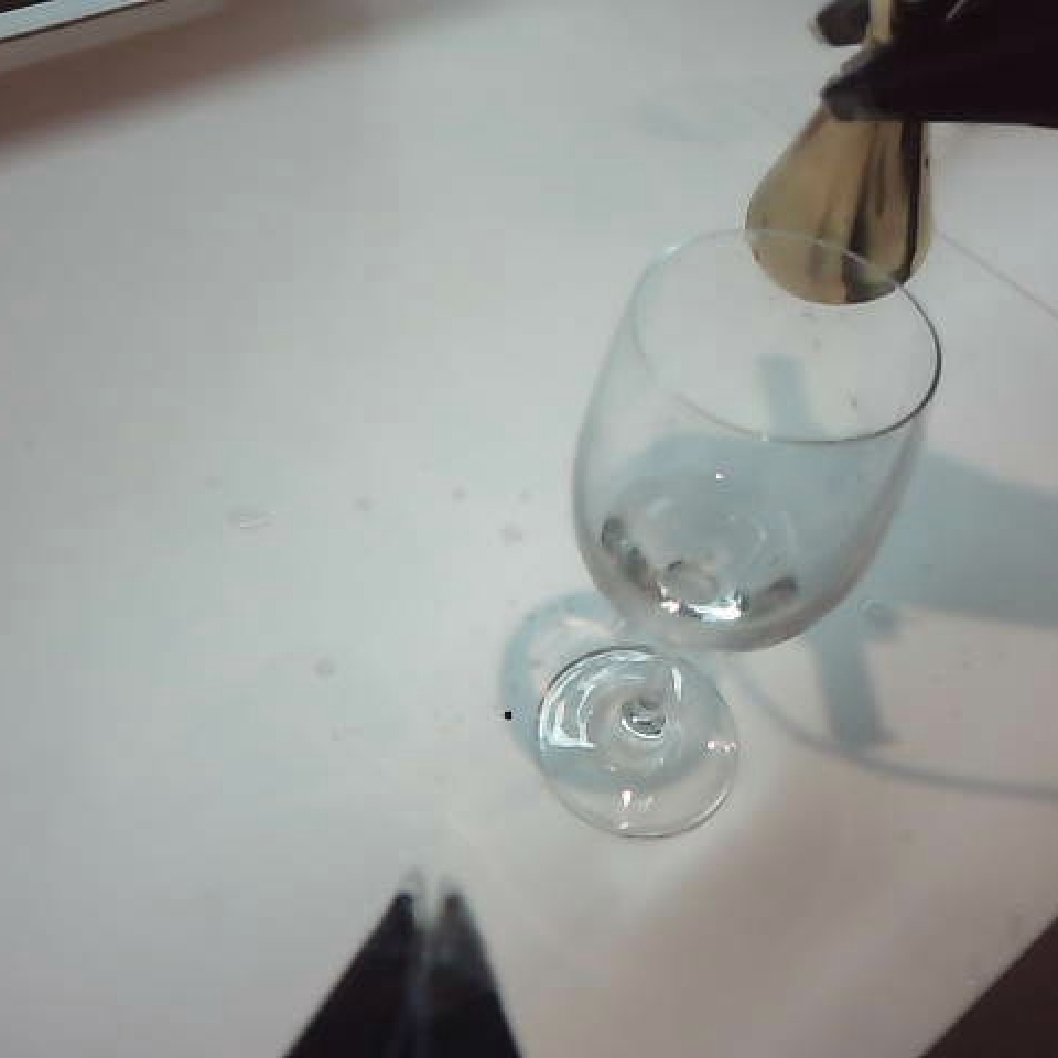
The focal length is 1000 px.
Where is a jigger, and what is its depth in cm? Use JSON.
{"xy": [840, 210], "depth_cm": 25.2}
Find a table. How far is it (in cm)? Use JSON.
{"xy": [131, 554], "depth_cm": 40.0}
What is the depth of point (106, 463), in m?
0.426
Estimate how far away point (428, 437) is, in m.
0.446
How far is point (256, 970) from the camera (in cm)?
31.3
